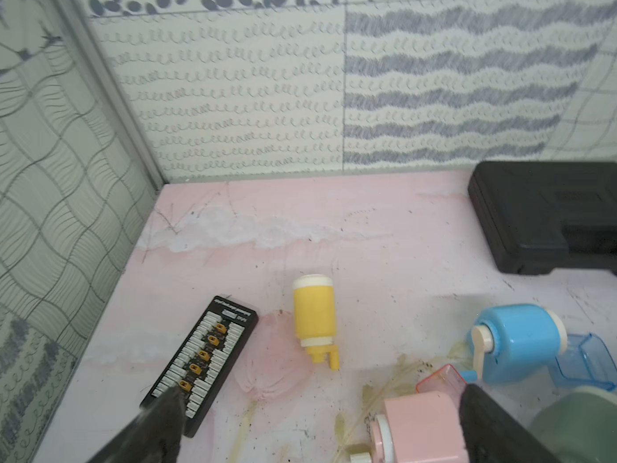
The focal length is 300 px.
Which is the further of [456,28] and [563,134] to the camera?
[563,134]

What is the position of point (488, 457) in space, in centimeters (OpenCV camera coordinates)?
(5.0, 5.9, 7.9)

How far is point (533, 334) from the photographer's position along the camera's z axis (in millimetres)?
282

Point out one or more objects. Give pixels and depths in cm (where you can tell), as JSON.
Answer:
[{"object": "black connector board", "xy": [207, 358], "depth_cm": 36.2}, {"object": "blue pencil sharpener", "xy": [519, 344], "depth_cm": 28.0}, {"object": "yellow pencil sharpener", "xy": [313, 320], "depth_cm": 31.5}, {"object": "shut black case", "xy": [578, 220], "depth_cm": 39.2}, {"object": "clear blue tray", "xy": [588, 361]}]

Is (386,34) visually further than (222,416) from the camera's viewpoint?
Yes

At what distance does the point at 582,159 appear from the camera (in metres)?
0.61

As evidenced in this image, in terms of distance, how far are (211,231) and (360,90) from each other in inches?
13.72

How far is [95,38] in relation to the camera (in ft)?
1.55

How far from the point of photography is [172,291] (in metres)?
0.45

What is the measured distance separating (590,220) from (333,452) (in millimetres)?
436

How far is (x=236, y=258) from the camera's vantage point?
48.1cm

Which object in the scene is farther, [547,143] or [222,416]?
[547,143]

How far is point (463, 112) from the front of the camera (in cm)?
54.3

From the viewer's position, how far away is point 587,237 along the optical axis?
397mm

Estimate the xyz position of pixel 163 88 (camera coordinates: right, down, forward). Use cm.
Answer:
(-24.9, -23.2, 52.9)

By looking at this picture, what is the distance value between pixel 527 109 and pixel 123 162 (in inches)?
29.71

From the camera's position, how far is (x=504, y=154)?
0.60m

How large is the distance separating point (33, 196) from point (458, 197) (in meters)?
0.64
